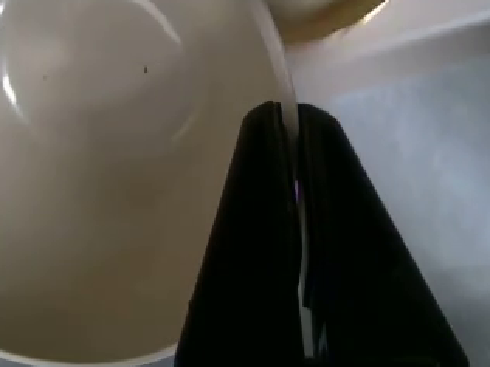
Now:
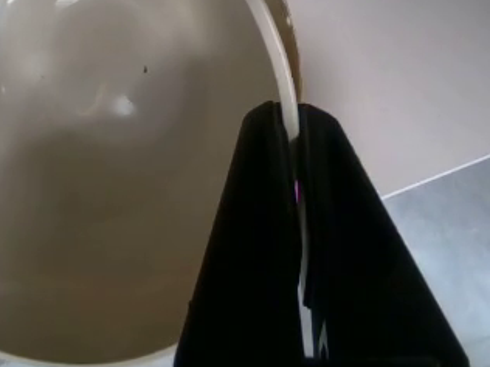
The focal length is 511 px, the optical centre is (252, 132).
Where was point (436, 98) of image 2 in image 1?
out of view
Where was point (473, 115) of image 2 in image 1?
out of view
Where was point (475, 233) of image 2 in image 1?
out of view
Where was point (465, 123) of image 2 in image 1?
out of view
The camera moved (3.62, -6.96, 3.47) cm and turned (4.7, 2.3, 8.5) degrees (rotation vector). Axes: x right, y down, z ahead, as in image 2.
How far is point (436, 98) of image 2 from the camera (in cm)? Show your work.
In image 1: out of view, so can't triangulate
Estimated depth ~ 19.6 cm
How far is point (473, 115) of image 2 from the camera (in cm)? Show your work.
In image 1: out of view, so can't triangulate
Estimated depth ~ 18.7 cm
